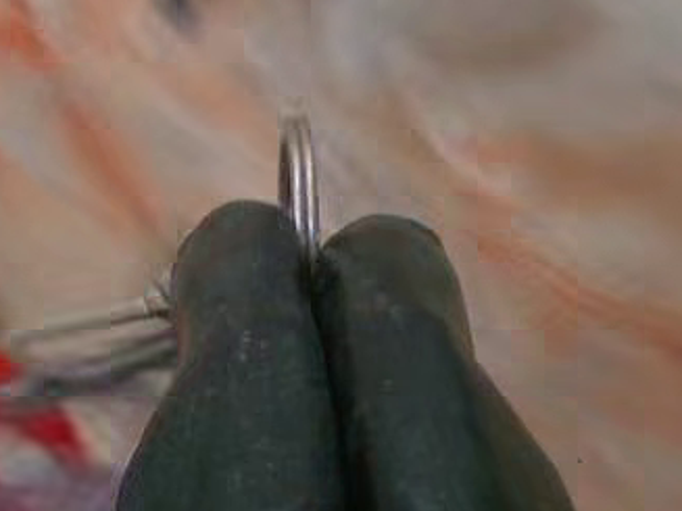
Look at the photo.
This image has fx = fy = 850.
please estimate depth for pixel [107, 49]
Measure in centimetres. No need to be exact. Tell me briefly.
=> In camera coordinates, pixel [107, 49] has a depth of 35 cm.
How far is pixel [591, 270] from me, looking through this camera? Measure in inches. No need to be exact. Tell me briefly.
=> From the lens, pixel [591, 270] is about 13 in away.
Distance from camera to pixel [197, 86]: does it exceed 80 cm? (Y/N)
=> N
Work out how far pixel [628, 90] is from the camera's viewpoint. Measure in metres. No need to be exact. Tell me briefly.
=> Along the camera's viewing axis, pixel [628, 90] is 0.29 m out.
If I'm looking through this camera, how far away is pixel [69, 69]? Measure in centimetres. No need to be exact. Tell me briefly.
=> Pixel [69, 69] is at a depth of 36 cm.
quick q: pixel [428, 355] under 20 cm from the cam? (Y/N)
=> Y
